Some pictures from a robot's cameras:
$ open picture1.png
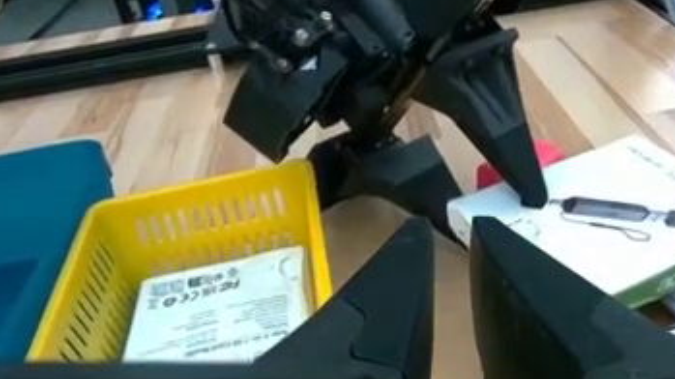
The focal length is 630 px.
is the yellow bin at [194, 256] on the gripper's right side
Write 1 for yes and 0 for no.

0

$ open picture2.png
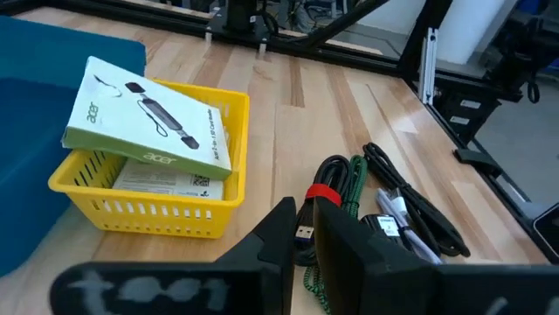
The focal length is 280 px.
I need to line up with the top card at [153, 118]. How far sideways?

10.9 centimeters left

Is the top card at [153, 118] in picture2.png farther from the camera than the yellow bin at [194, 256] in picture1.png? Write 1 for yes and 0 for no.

0

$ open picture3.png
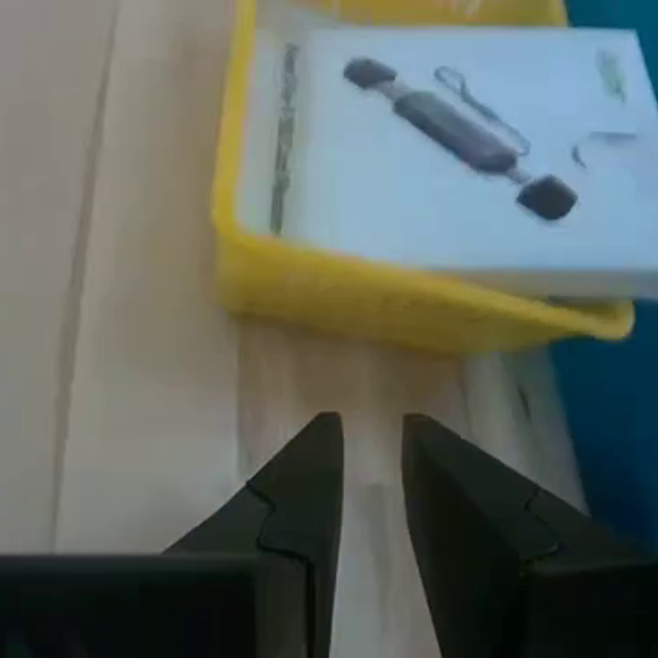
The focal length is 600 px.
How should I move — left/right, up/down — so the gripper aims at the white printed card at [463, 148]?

3.0 centimeters right, then 4.6 centimeters up

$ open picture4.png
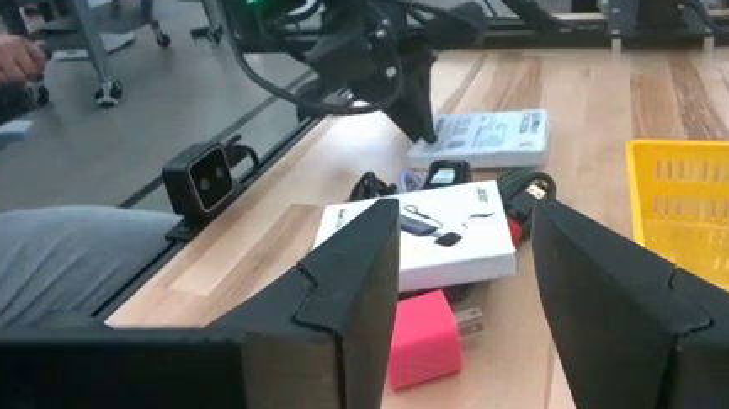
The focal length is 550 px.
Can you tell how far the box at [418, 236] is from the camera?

31.8 centimeters

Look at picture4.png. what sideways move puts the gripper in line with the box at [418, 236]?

1.0 centimeters left

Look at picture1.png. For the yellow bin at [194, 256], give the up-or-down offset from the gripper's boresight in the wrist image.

11.0 centimeters down

